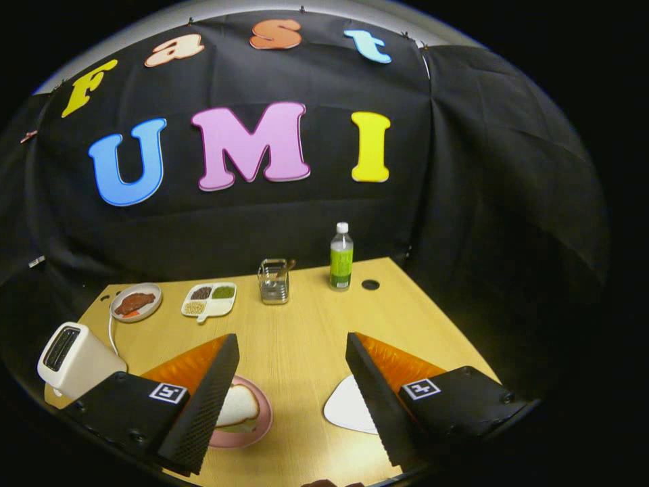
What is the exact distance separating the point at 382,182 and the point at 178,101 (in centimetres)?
80.6

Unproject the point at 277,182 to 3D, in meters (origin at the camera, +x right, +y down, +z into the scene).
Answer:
(-0.144, -0.225, 0.669)

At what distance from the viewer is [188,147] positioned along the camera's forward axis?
526 mm

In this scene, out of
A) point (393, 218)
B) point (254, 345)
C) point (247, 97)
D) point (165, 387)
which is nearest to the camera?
point (165, 387)

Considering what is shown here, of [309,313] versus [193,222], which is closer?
[309,313]

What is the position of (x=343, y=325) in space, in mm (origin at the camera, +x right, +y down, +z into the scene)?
(48, 217, 487)

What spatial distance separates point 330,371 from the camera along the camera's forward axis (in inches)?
14.10

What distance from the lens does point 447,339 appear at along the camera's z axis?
0.407 meters

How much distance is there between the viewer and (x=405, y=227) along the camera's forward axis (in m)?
0.946

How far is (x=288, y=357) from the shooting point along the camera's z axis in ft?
1.283

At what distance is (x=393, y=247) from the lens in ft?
3.144

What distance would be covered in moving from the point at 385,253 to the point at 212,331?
762 millimetres

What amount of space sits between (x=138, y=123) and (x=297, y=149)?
56.5cm

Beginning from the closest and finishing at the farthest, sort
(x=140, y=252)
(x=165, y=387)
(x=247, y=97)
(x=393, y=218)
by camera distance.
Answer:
1. (x=165, y=387)
2. (x=247, y=97)
3. (x=140, y=252)
4. (x=393, y=218)

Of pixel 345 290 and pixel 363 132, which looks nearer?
pixel 345 290

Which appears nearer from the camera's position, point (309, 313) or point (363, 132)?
point (309, 313)

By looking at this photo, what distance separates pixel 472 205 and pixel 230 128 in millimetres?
955

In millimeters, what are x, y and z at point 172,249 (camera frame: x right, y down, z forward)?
(-530, 18, 644)

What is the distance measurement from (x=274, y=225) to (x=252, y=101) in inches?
19.22

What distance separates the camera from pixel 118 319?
0.408 meters

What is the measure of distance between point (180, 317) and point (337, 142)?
0.790 metres

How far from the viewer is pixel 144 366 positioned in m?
0.294

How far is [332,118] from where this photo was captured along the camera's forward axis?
2.097 feet
